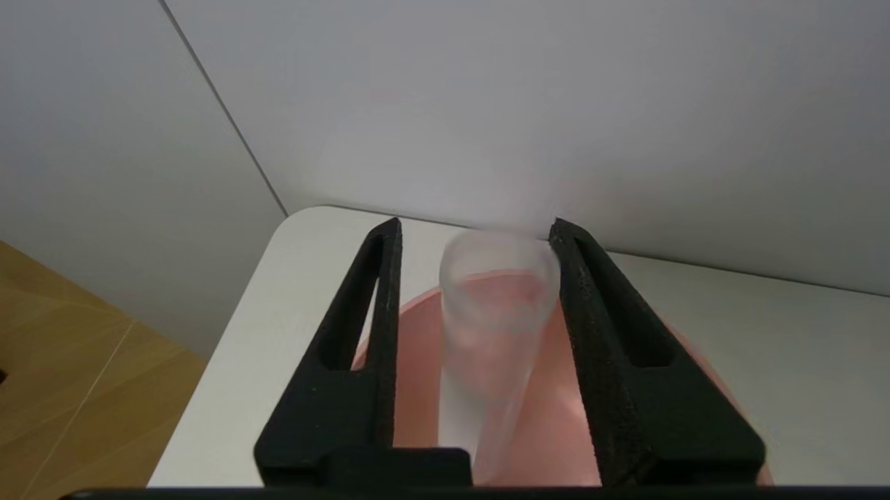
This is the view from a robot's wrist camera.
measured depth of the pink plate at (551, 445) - 20 centimeters
